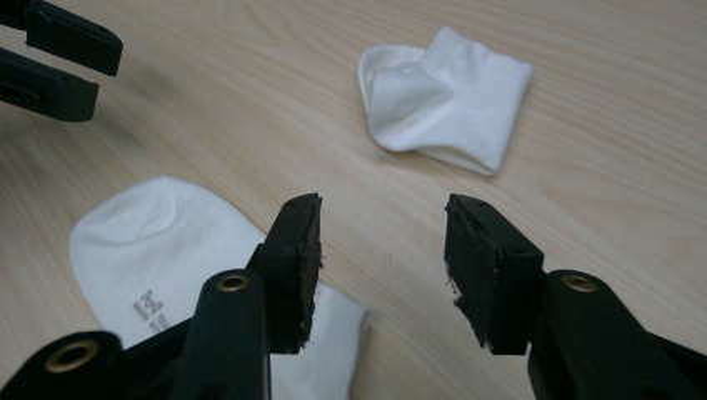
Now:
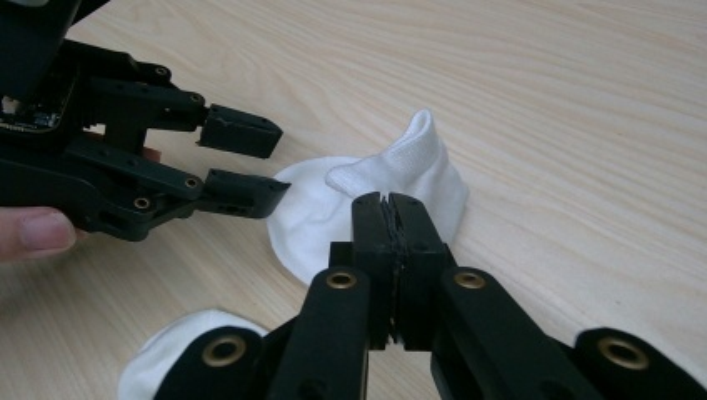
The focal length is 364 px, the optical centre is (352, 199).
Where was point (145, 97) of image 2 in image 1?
moved
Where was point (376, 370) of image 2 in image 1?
hidden
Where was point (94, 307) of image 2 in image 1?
[51, 180]
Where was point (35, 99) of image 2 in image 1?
moved
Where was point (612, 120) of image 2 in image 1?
[533, 46]
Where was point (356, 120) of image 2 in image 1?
[312, 40]
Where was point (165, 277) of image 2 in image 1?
[123, 156]
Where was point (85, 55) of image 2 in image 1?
moved
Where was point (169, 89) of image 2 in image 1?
moved
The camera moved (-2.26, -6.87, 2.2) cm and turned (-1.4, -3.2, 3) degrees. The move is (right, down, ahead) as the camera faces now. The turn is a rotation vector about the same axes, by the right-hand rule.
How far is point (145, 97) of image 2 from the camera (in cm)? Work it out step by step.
Same point in image 1: it moved, so can't triangulate
Depth by eye ~ 16.9 cm
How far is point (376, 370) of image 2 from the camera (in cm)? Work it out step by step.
Same point in image 1: hidden, so can't triangulate
Depth by eye ~ 16.5 cm
